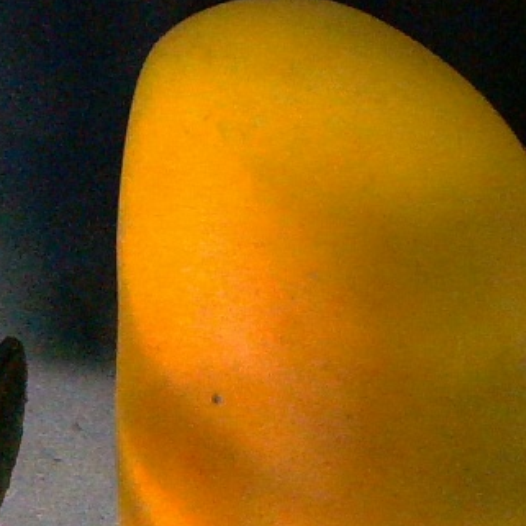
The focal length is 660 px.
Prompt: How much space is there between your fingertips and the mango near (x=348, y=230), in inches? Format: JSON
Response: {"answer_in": 1.5}

